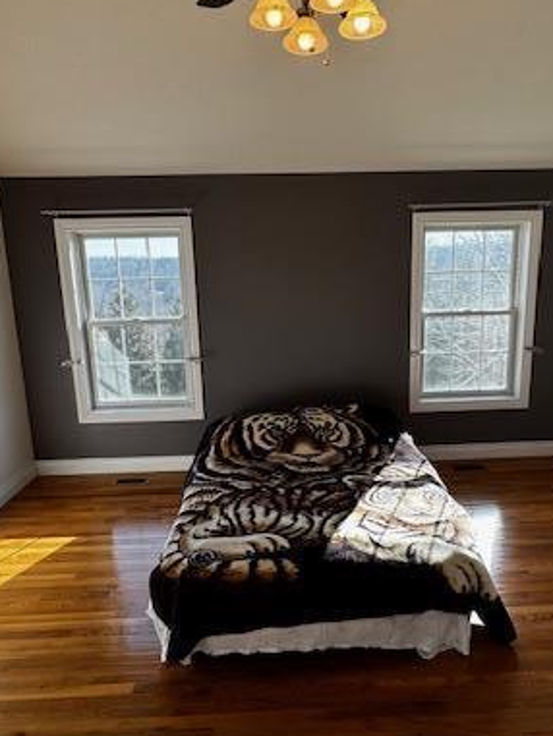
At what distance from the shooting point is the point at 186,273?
389 cm

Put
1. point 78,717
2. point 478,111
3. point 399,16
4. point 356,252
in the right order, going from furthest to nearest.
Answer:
point 356,252 > point 478,111 > point 399,16 > point 78,717

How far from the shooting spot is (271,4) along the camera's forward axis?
1623mm

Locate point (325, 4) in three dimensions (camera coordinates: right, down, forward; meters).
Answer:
(0.15, -1.07, 1.51)

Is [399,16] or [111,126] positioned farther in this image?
[111,126]

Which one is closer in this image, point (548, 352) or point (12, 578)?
point (12, 578)

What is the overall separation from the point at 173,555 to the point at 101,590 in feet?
2.29

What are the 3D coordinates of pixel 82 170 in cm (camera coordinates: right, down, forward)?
(-135, -139, 372)

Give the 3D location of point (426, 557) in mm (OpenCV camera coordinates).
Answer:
(634, 792, 2161)

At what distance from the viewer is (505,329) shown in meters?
4.06

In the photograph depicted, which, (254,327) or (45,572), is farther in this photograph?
(254,327)

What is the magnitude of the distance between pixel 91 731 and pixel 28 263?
3.08m

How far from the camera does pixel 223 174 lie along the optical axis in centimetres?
376

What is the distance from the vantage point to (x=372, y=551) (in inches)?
87.2

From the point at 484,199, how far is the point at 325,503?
258 cm

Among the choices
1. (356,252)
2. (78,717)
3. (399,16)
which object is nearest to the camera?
(78,717)

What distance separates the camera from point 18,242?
3.87 m

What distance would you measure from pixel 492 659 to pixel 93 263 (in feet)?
11.6

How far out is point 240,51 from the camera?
274 centimetres

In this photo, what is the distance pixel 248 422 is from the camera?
363cm

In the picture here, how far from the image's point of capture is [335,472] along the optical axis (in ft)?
10.3

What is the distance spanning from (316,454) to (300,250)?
1543mm

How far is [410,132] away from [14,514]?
369cm
